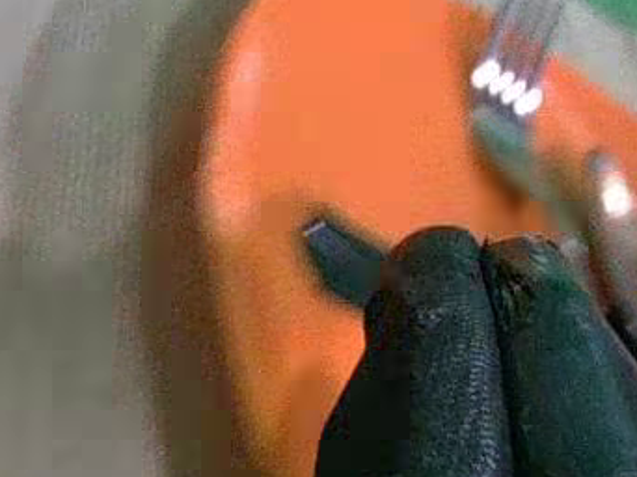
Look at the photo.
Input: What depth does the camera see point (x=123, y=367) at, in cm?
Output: 10.7
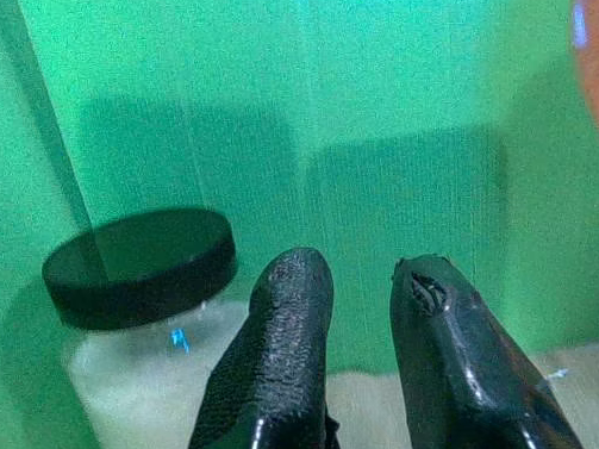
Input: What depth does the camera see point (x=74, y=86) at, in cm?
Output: 29.4
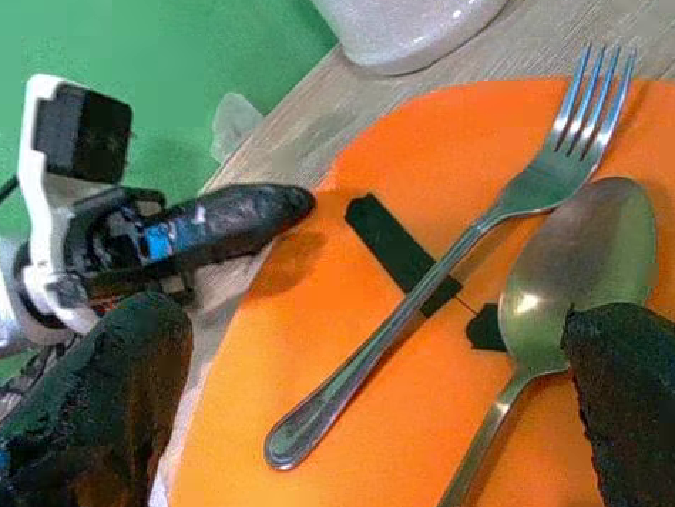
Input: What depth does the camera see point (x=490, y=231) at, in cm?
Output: 21.7
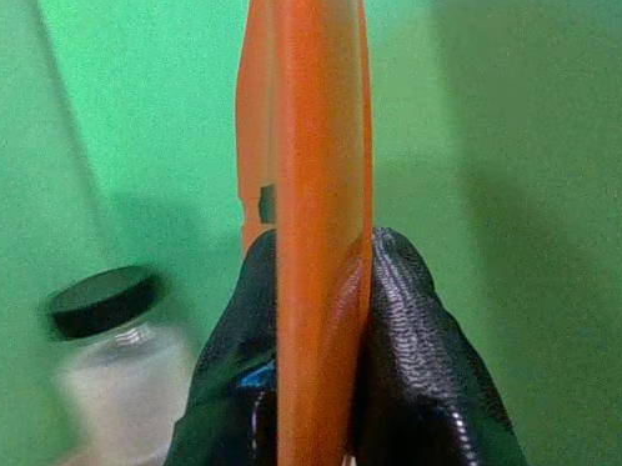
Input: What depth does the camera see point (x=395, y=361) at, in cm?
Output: 6.2
